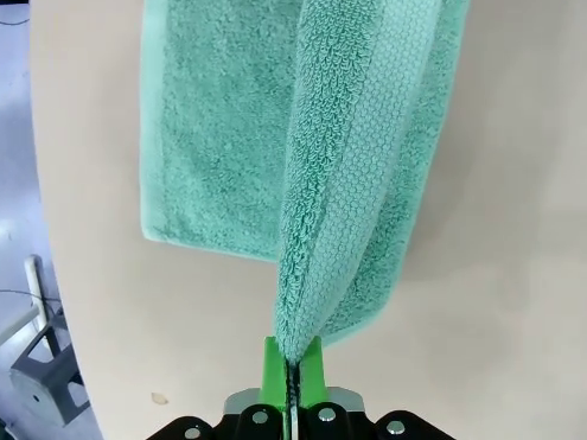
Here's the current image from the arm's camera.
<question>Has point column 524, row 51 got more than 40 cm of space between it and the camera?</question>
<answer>no</answer>
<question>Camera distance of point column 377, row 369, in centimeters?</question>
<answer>29.3 cm</answer>
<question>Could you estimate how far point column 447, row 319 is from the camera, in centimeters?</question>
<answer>26.4 cm</answer>
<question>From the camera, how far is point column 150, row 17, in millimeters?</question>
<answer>245 mm</answer>
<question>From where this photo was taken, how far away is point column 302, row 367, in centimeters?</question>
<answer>12.6 cm</answer>
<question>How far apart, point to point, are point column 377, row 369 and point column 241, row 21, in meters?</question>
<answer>0.247 m</answer>
